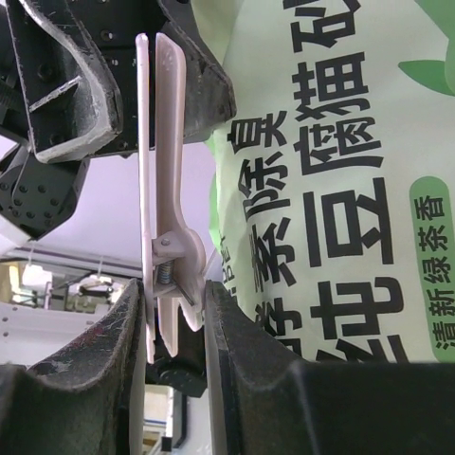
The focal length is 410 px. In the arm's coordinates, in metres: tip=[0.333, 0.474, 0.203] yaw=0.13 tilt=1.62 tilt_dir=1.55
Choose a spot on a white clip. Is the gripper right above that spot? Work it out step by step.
White clip: at (174, 250)
Going straight down, the gripper lands at: (182, 286)
Error right in the picture ≈ 0.015 m
Error up in the picture ≈ 0.001 m
Picture right, in the arm's axes = (cos(yaw), sin(yaw)) = (cos(0.13), sin(0.13)) = (0.992, 0.130)
Picture up, in the arm's axes = (-sin(yaw), cos(yaw)) = (-0.130, 0.992)
Move = error right · picture right + error up · picture up = 0.015 · (0.992, 0.130) + 0.001 · (-0.130, 0.992) = (0.015, 0.003) m
New position = tip + move = (0.333, 0.474) + (0.015, 0.003) = (0.348, 0.477) m
Distance to move = √(0.015² + 0.003²) = 0.015 m
Lined up (within 0.02 m)? 0.015 < 0.02, so yes
